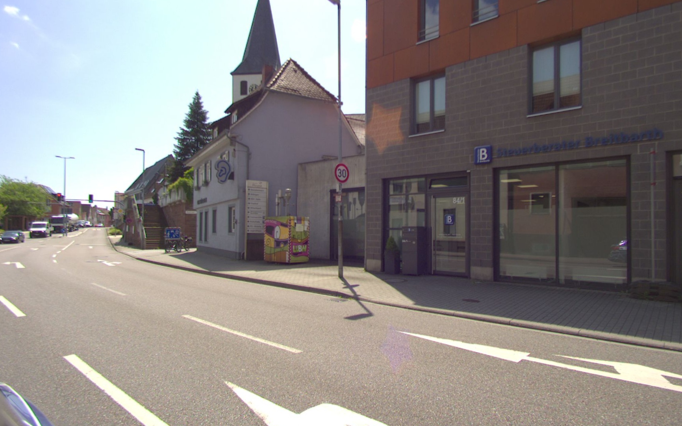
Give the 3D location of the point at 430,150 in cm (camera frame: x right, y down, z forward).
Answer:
(266, -180, 1161)

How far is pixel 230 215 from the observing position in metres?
19.3

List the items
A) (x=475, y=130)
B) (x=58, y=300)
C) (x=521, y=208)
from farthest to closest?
(x=475, y=130), (x=521, y=208), (x=58, y=300)

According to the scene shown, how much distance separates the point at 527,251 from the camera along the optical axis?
10027mm

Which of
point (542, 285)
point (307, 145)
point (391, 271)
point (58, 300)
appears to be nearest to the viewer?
point (58, 300)

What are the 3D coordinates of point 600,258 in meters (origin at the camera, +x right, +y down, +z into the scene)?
(5.97, 1.02, 8.97)

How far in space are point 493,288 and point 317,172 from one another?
426 inches

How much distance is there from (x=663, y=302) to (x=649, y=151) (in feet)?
10.1

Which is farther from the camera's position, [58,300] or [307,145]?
[307,145]

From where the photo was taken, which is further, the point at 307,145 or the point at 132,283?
the point at 307,145

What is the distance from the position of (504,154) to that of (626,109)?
8.80ft

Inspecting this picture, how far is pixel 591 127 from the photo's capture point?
8.97 metres

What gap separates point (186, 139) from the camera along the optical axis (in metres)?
52.5

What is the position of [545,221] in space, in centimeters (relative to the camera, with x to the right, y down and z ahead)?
(511, 21, 977)

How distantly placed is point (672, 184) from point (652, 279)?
200cm

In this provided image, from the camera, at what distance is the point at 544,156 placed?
9600 millimetres

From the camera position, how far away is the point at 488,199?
34.4 ft

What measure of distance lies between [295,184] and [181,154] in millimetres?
38404

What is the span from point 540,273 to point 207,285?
874cm

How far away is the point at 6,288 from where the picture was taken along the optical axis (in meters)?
9.70

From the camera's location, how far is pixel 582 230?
9.23 meters

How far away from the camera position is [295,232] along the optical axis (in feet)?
51.5

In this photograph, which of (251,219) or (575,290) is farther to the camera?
(251,219)
